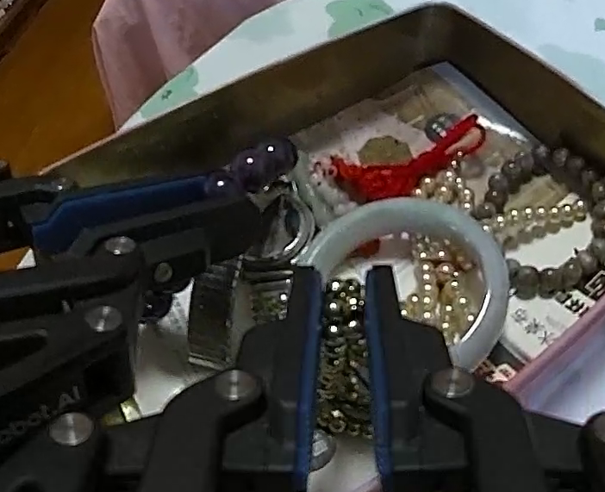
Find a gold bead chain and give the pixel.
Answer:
(344,337)

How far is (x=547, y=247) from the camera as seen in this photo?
18.7 centimetres

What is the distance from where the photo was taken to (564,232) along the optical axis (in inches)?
7.45

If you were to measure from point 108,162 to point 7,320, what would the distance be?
0.11 m

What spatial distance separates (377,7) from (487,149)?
0.402ft

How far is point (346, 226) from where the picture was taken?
7.30 inches

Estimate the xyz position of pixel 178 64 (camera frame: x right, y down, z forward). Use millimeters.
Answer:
(-209, -295, 823)

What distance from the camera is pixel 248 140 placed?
0.741ft

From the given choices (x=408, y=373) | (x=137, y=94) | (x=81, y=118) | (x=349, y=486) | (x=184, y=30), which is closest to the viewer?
(x=408, y=373)

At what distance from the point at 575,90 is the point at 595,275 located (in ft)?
0.23

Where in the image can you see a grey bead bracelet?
[568, 242]

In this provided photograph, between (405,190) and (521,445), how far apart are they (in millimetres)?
146

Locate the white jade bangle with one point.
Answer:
(490,251)

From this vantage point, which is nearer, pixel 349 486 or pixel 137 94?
pixel 349 486

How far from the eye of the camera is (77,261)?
105 mm

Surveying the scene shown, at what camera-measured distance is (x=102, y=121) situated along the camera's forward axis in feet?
4.19

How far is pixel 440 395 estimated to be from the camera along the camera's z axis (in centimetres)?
8.1

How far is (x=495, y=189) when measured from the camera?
198 millimetres

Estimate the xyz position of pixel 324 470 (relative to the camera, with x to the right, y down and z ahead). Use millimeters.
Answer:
(6, 71, 156)

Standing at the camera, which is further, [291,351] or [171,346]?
[171,346]
